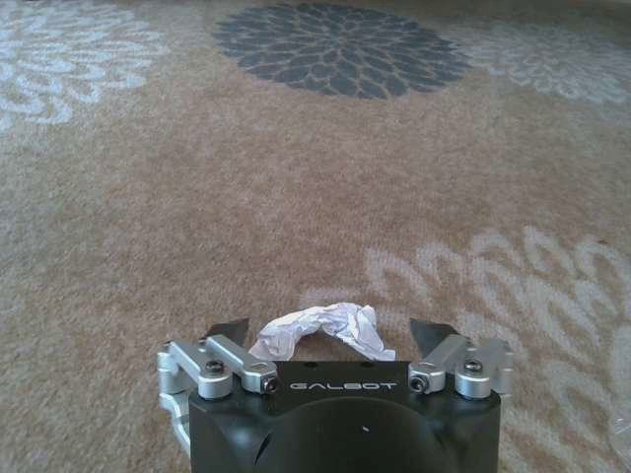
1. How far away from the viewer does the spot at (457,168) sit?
0.364 metres.
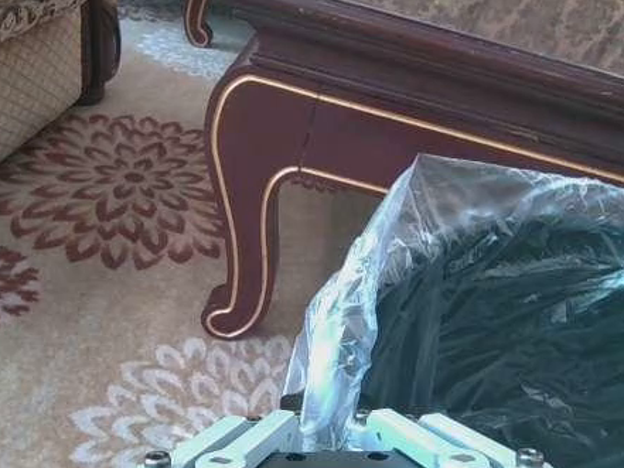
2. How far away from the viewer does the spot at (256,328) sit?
0.875 metres.
